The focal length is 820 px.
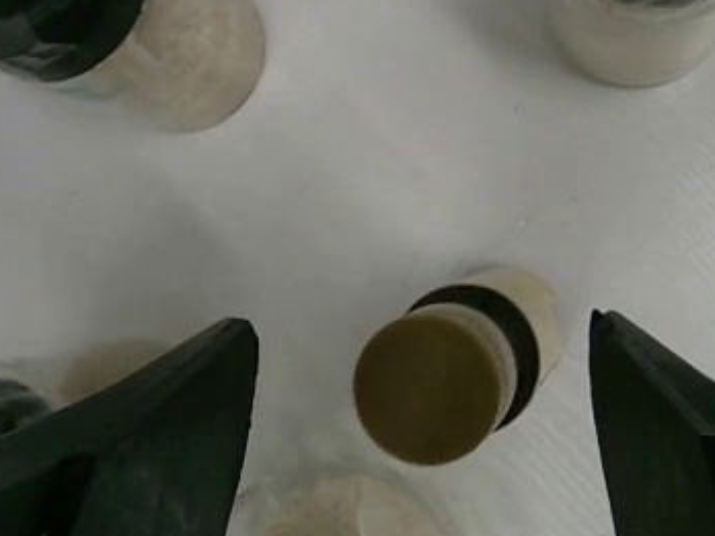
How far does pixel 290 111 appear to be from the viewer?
316mm

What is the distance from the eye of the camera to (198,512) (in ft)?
0.397

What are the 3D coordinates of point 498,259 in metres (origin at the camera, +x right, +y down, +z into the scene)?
(0.052, -0.003, 0.295)

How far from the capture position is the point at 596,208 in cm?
28.5

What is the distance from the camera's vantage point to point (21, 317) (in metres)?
0.348

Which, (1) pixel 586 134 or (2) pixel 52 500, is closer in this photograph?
(2) pixel 52 500

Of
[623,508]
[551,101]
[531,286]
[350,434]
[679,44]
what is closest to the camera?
[623,508]

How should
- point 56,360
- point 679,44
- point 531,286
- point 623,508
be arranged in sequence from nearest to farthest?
point 623,508, point 679,44, point 531,286, point 56,360

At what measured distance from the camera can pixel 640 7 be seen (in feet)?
0.640

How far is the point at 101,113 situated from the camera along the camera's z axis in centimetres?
33.9

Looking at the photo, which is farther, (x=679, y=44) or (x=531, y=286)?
(x=531, y=286)

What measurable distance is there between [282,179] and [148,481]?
22.3 cm

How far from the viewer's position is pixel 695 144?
0.275 meters

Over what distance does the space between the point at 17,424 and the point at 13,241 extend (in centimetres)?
13.6

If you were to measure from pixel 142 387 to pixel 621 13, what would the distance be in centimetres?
15.6

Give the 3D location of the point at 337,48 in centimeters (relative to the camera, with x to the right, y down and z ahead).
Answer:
(-0.7, -8.5, 31.1)

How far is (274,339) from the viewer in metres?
0.319

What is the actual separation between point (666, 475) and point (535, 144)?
21.1 cm

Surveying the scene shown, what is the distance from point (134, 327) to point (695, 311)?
21.5 cm

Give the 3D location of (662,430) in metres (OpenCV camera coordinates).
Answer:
(0.037, 0.019, 0.095)

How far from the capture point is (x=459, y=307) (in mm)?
163

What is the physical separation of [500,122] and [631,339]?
7.19 inches

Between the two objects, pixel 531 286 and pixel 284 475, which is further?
pixel 284 475
